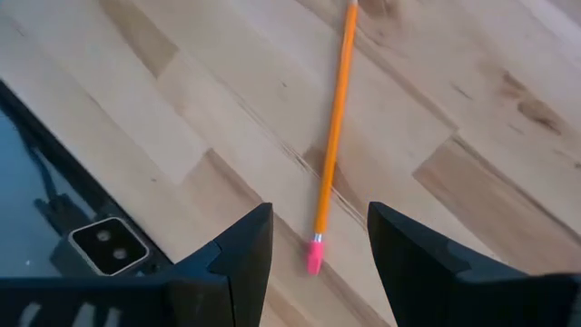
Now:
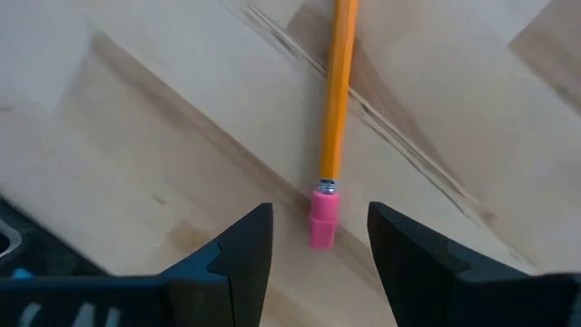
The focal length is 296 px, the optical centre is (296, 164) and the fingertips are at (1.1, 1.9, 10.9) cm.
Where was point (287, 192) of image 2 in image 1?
[296, 239]
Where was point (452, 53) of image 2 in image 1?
[383, 174]
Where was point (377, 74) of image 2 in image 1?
[346, 181]
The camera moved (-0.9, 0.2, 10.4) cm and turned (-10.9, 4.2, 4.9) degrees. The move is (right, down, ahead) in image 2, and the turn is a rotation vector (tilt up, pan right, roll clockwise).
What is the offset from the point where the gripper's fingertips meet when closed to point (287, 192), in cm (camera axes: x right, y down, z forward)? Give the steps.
Same point in image 1: (296, 239)
Lens distortion: small
With the camera's turn undone = (296, 239) rotated by (10.9, -4.2, -4.9) degrees = (278, 182)
Parallax in y = 182 - 192 = -10 px
Pixels from centre = 182 - 164 = 18 px
Depth = (focal length * move down - pixels from centre * move ahead) / parallax = (296 * 0.2 - 18 * 10.4) / (-10) = (59.2 - 187.2) / (-10) = -128 / (-10) = 12.8 cm
Right of the camera = (x - centre x) * depth / focal length = (287 - 296) * 12.8 / 296 = -0.4 cm
Down from the camera = (y - centre y) * depth / focal length = (192 - 164) * 12.8 / 296 = 1.2 cm
From the fingertips = (right, down, depth) - fingertips = (-0.4, 1.2, 12.8) - (1.1, 1.9, 10.9) = (-1.5, -0.7, 1.9) cm
Is that point where the fingertips would close? no
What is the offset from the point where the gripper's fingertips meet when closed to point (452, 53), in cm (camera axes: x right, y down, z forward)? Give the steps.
Same point in image 1: (383, 174)
Lens distortion: small
With the camera's turn undone = (383, 174) rotated by (10.9, -4.2, -4.9) degrees = (359, 111)
Parallax in x = 359 - 452 = -93 px
Pixels from centre = 359 - 296 = 63 px
Depth = (focal length * move right - pixels from centre * move ahead) / parallax = (296 * (-0.9) - 63 * 10.4) / (-93) = (-266.4 - 655.2) / (-93) = -921.6 / (-93) = 9.9 cm
Right of the camera = (x - centre x) * depth / focal length = (452 - 296) * 9.9 / 296 = 5.2 cm
Down from the camera = (y - centre y) * depth / focal length = (53 - 164) * 9.9 / 296 = -3.7 cm
From the fingertips = (right, down, depth) - fingertips = (5.2, -3.7, 9.9) - (1.1, 1.9, 10.9) = (4.1, -5.6, -1.0) cm
Is that point where the fingertips would close? no
